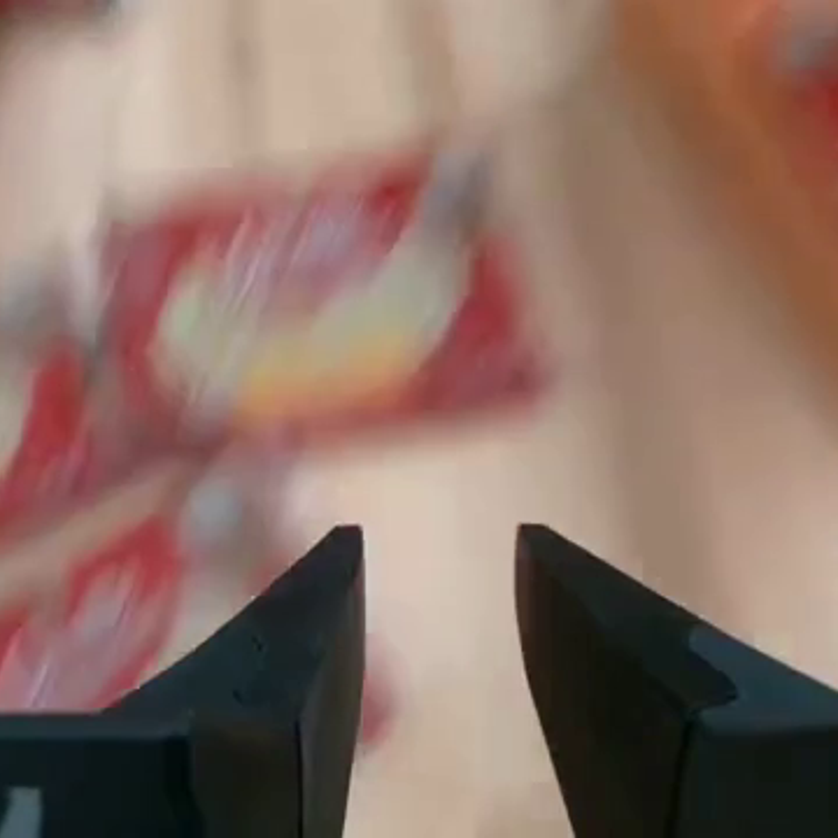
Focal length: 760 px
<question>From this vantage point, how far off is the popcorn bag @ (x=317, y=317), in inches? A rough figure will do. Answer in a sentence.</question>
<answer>From the viewpoint of this photo, the popcorn bag @ (x=317, y=317) is 11 inches away.</answer>
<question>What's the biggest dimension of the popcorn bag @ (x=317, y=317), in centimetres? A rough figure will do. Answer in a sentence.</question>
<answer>The true length of the popcorn bag @ (x=317, y=317), not its pixel size, is 16 centimetres.</answer>
